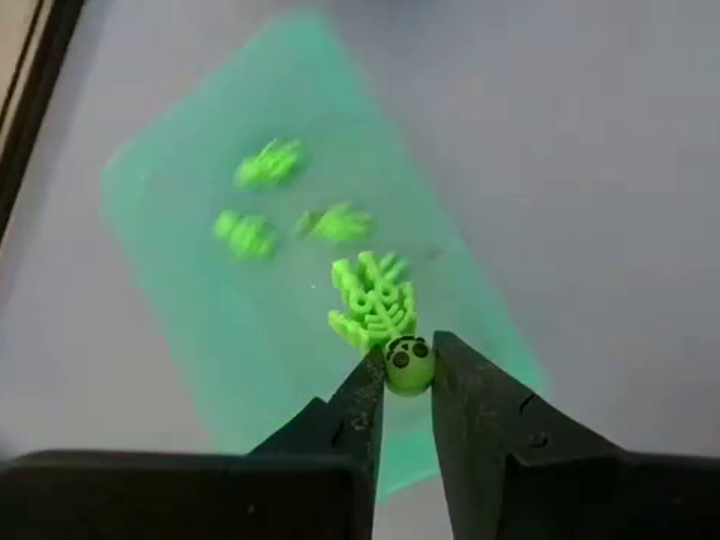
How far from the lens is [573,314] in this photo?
22.2cm

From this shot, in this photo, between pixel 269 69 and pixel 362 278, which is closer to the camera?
pixel 362 278

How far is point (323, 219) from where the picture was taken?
0.257 m

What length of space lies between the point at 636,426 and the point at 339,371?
0.449ft

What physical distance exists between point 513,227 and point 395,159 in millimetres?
67

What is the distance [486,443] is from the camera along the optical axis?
6.4 centimetres

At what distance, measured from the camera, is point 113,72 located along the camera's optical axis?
0.999ft

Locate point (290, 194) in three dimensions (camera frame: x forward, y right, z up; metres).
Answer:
(0.263, -0.038, 0.041)

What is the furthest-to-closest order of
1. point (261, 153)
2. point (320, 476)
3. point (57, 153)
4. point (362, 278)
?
point (57, 153) → point (261, 153) → point (362, 278) → point (320, 476)

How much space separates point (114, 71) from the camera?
0.304 meters

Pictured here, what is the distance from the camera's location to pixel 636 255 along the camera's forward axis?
215 mm

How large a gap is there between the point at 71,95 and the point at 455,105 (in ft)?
0.828

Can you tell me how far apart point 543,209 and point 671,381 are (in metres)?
0.091

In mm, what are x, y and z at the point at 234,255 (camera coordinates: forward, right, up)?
(271, -71, 8)

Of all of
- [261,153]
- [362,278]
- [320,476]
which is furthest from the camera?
[261,153]

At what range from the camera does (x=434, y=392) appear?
0.284ft

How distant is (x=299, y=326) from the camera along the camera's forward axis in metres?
0.259

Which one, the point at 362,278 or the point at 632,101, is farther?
the point at 632,101

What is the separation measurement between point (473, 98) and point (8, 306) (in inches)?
12.91

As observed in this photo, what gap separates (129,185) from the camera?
296mm

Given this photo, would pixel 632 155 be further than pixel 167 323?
No

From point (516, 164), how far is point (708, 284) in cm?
9.5

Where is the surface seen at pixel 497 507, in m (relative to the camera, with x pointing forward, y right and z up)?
(0.061, 0.017, -0.030)
